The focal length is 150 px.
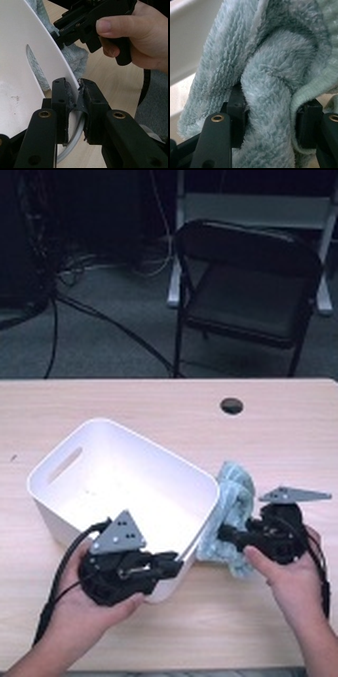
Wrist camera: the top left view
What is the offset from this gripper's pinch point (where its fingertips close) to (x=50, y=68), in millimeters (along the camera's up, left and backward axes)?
(25, 30, -54)

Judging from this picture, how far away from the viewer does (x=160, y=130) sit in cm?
105.6

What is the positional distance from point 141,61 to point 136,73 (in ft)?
0.470

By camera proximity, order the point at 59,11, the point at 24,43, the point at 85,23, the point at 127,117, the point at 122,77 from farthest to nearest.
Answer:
the point at 59,11, the point at 122,77, the point at 24,43, the point at 85,23, the point at 127,117

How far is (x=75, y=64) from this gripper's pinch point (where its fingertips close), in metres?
0.092

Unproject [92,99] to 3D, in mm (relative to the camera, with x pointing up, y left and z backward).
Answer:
(-8, -4, -84)

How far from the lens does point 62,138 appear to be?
0.266ft

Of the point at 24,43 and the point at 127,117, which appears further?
the point at 24,43

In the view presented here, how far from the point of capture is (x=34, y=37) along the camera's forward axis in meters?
0.177

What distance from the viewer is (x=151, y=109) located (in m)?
1.138

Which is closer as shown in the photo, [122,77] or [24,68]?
[24,68]

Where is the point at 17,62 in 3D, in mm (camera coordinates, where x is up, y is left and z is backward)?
(34, 105, -227)

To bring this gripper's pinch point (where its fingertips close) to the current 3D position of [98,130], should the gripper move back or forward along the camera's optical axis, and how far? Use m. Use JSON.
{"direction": "back", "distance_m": 0.031}

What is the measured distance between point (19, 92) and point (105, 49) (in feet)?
0.493

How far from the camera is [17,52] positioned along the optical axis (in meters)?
0.218

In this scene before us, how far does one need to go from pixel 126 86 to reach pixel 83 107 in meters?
0.257

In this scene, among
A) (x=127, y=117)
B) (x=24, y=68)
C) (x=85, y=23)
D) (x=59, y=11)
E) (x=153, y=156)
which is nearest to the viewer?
(x=153, y=156)

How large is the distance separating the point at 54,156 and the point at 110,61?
331 millimetres

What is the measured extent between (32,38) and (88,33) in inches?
2.75

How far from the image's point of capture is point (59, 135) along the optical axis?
81 mm

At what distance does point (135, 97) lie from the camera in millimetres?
317

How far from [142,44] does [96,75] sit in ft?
0.464

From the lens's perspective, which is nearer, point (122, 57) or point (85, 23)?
point (85, 23)

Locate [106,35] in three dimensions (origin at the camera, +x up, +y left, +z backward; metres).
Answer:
(0.053, -0.024, -0.171)

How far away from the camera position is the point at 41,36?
0.534 ft

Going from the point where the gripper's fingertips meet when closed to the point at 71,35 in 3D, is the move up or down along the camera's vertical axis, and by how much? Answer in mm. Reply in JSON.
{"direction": "up", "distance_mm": 63}

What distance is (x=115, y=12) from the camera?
0.172 m
